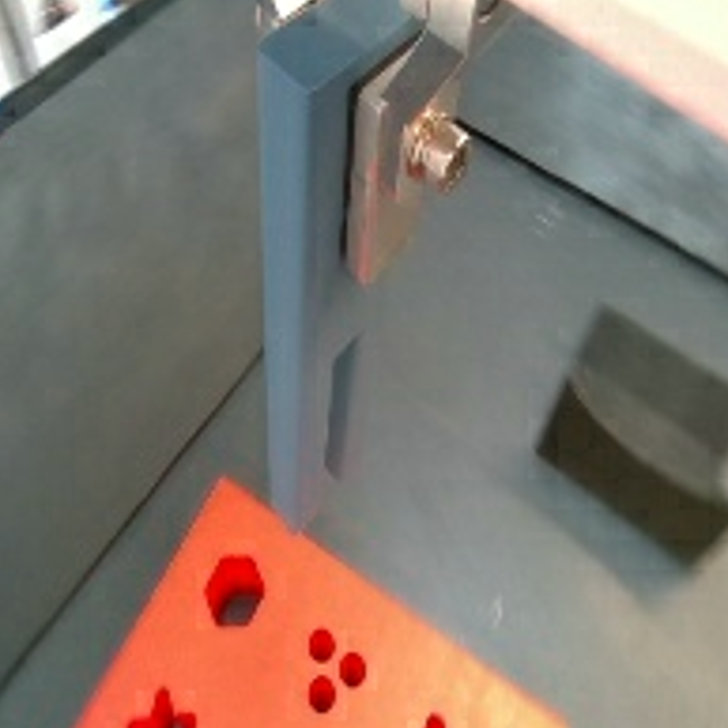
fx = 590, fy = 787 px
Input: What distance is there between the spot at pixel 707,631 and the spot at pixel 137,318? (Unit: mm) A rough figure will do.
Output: 421 millimetres
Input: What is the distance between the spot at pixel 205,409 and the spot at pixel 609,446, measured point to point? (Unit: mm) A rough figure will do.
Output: It's about 291 millimetres.
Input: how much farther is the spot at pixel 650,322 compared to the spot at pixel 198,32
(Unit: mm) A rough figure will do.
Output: The spot at pixel 650,322 is 91 millimetres farther back.
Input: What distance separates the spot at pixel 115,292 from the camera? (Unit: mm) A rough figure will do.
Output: 403 millimetres or so.
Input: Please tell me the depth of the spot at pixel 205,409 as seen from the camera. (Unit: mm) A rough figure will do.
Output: Roughly 454 millimetres.
